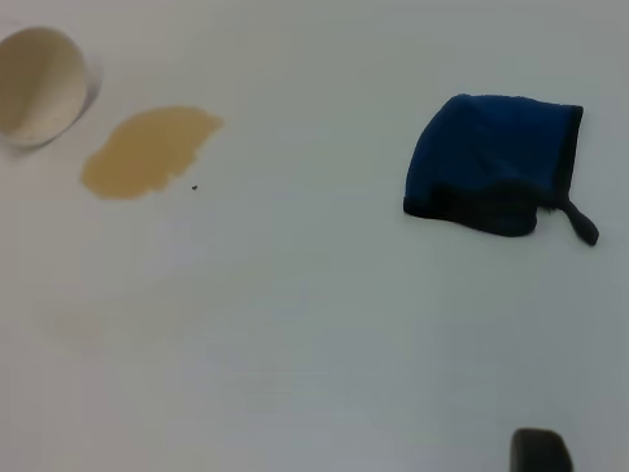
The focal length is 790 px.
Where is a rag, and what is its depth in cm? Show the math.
Position in the image: (484, 165)
Endpoints: (413, 155), (572, 172)
Apparent size = sqrt((572 - 413)**2 + (172 - 155)**2) = 160 px
Real size ~ 12.1 cm
Distance = focal length * real size / apparent size = 790 * 12.1 / 160 = 59.7 cm
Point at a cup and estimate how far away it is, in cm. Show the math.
Position in the image: (39, 86)
Endpoints: (45, 27), (45, 143)
Apparent size = 143 - 27 = 116 px
Real size ~ 8.9 cm
Distance = focal length * real size / apparent size = 790 * 8.9 / 116 = 60.6 cm
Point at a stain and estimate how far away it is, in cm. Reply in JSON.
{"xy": [147, 152], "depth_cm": 61.6}
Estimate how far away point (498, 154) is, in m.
0.609
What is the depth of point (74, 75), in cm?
64.1
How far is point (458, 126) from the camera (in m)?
0.623
